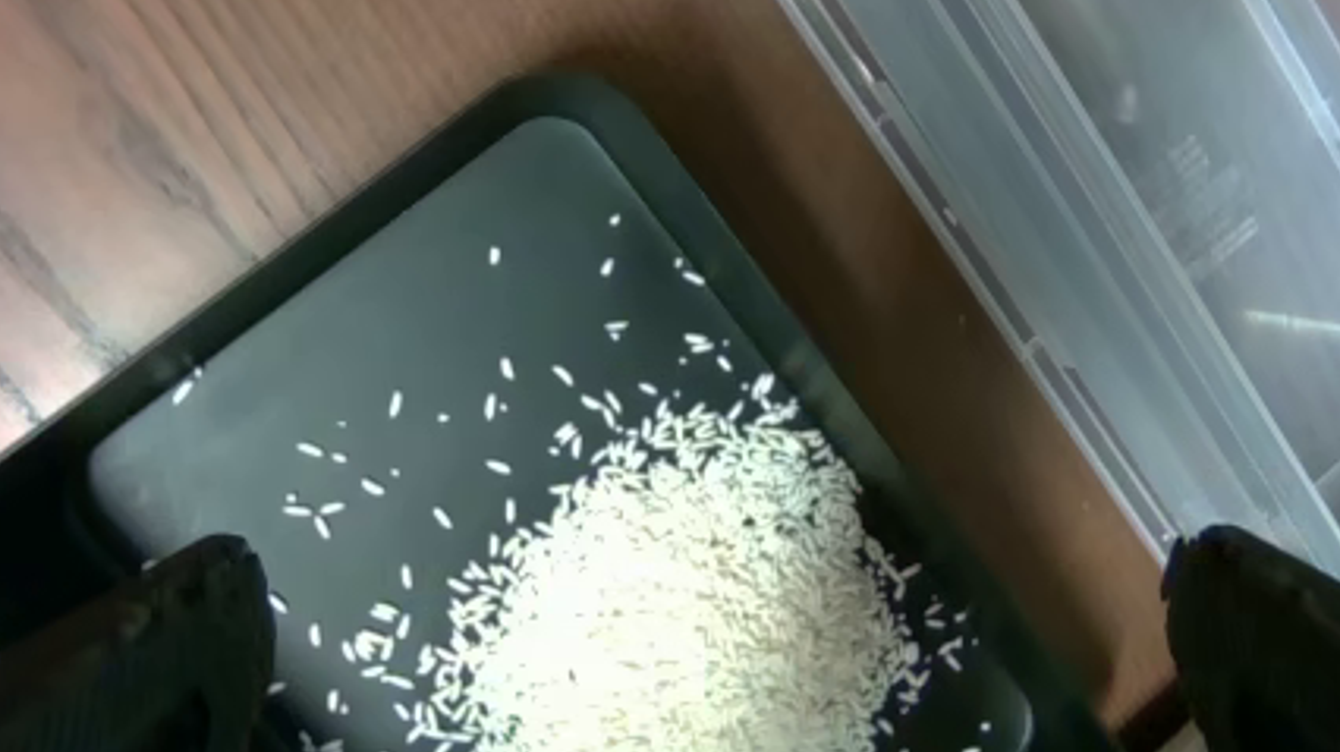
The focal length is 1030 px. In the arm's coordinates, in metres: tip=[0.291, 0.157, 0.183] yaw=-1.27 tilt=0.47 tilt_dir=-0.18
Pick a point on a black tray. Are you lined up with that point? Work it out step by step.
Black tray: pixel (80, 505)
Going straight down, the gripper lands at: (549, 322)
Error right in the picture ≈ -0.119 m
Error up in the picture ≈ -0.046 m
Picture right, in the arm's axes = (cos(yaw), sin(yaw)) = (cos(-1.27), sin(-1.27)) = (0.296, -0.955)
Picture up, in the arm's axes = (-sin(yaw), cos(yaw)) = (0.955, 0.296)
Move = error right × picture right + error up × picture up = -0.119 × (0.296, -0.955) + (-0.046) × (0.955, 0.296) = (-0.079, 0.100) m
Goal = tip + move = (0.291, 0.157) + (-0.079, 0.100) = (0.212, 0.257) m
Distance to move = √((-0.079)² + 0.100²) = 0.127 m
Lined up (within 0.02 m)? 0.127 ≥ 0.02, so no
